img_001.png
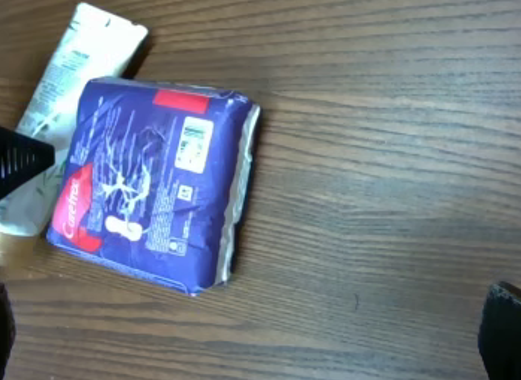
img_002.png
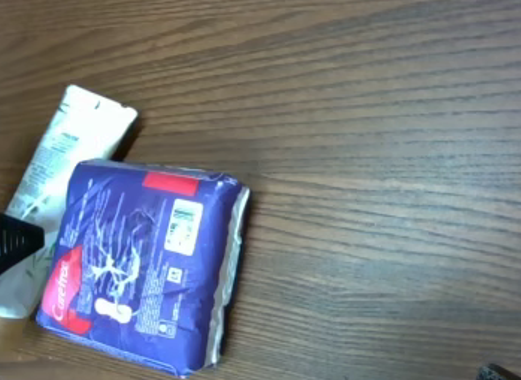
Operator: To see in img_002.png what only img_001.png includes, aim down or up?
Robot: down
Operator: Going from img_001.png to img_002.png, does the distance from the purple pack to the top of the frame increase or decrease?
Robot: increase
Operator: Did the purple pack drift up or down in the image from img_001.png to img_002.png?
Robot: down
